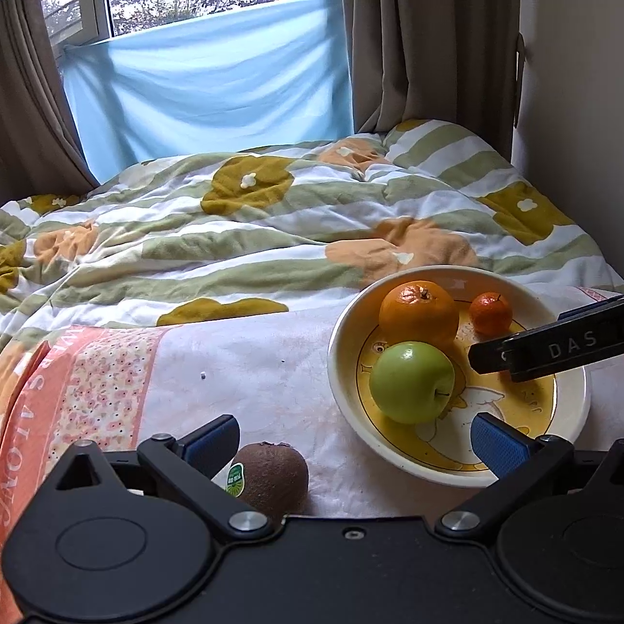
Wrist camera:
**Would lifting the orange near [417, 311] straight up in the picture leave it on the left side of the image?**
no

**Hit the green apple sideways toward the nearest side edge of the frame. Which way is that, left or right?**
right

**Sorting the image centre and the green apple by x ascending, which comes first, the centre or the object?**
the centre

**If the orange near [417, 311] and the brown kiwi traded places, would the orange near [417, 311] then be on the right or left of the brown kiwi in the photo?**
left

